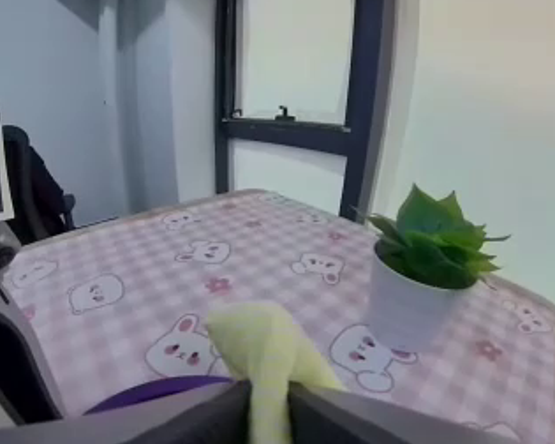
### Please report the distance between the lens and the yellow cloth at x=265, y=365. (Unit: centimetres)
9.8 centimetres

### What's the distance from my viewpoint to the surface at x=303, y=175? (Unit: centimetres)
117.3 centimetres

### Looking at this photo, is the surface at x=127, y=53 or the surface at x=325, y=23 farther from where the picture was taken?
the surface at x=127, y=53

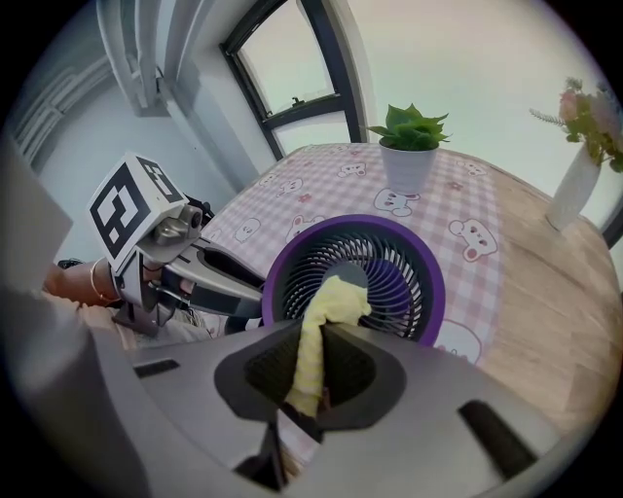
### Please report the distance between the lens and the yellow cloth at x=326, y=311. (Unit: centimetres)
10.3 centimetres

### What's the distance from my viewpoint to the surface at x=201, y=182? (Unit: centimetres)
148.7 centimetres

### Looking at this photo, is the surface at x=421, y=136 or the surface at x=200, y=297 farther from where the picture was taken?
the surface at x=421, y=136

